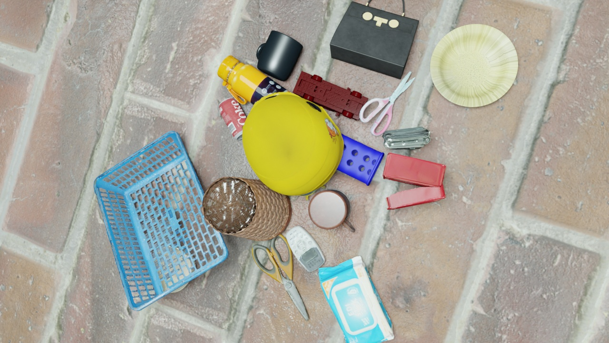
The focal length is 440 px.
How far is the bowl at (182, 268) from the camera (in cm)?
110.4
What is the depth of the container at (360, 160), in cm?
101.4
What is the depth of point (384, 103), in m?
1.001
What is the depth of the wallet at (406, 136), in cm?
97.0
